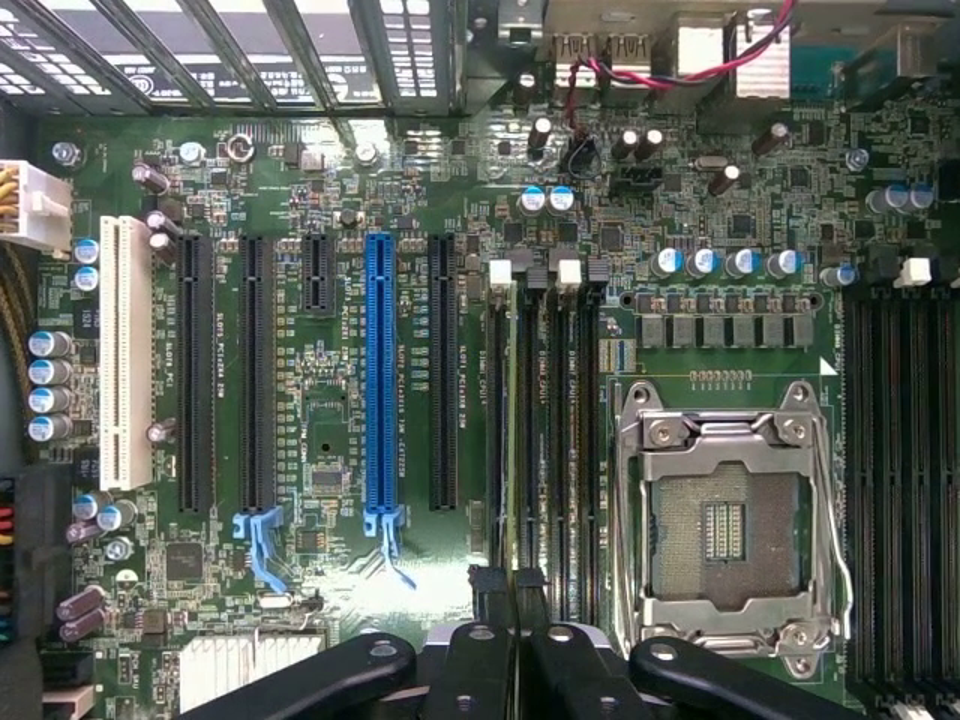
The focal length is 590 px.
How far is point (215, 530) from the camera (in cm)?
19.7
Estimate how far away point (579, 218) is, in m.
0.20
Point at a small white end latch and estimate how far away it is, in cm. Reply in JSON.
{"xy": [500, 270], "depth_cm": 18.4}
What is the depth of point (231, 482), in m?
0.20
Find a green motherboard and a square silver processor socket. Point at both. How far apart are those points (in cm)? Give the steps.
Green motherboard: at (323, 407), depth: about 19.9 cm
Square silver processor socket: at (731, 518), depth: about 20.1 cm
Gap in the image plane: about 14.4 cm
Depth gap = 20.1 - 19.9 = 0.2 cm
Distance = sqrt(gap in the image plane^2 + depth gap^2) = sqrt(14.4^2 + 0.2^2) = 14.4 cm
